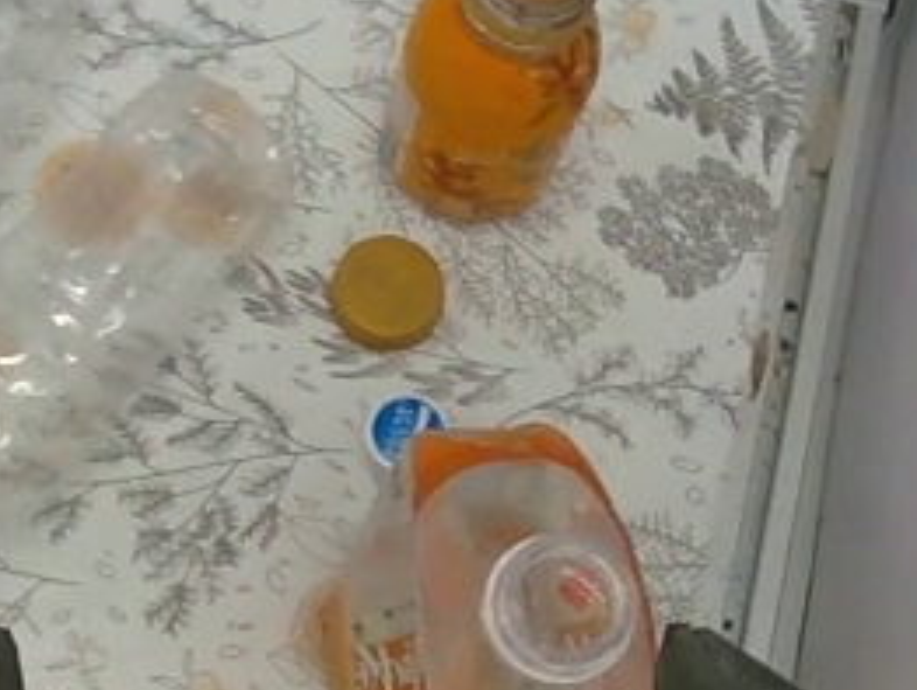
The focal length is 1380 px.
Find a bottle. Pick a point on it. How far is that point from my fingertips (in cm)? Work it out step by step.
Where the fingertips would meet: at (338, 658), depth ≈ 14.9 cm
Bottle: at (502, 43), depth ≈ 41.1 cm
Forward = object depth - fingertip depth = 41.1 - 14.9 = 26.2 cm
Right of the fingertips ≈ 4.7 cm
Down from the fingertips ≈ -15.0 cm
Total distance = √(forward² + right² + down²) = √(26.2² + 4.7² + (-15.0)²) = 30.6 cm
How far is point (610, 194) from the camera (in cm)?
50.9
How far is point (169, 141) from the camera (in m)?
0.494
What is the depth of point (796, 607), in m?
0.493
